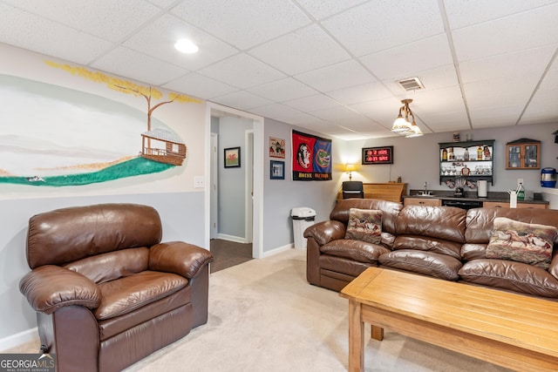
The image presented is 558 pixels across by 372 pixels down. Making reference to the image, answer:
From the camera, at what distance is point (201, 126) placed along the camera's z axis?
11.6ft

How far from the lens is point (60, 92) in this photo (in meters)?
2.39

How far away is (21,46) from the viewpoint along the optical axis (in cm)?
216

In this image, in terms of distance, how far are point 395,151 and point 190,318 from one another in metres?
5.69

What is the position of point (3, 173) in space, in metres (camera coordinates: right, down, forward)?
(-2.15, -0.09, 2.12)

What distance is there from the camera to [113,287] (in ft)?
6.59

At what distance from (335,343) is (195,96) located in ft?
10.0

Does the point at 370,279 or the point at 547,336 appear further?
the point at 370,279

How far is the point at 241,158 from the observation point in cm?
534

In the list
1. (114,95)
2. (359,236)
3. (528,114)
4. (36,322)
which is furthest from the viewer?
(528,114)

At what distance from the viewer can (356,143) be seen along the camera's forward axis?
686cm

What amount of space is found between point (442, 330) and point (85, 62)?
11.1 feet

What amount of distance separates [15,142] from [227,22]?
6.40ft

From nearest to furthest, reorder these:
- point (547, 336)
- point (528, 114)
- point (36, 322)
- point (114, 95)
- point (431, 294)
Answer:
point (547, 336), point (431, 294), point (36, 322), point (114, 95), point (528, 114)

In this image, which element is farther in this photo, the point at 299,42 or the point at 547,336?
the point at 299,42

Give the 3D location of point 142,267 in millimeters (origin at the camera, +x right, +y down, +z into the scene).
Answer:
(-1212, 720, 2426)

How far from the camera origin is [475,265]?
8.11ft

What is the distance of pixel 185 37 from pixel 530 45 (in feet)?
8.50

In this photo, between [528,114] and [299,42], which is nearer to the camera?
[299,42]

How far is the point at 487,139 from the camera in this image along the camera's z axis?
210 inches

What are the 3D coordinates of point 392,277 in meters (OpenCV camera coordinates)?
(0.89, 0.72, 2.14)

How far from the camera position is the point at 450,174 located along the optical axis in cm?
568

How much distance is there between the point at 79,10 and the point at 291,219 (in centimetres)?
406
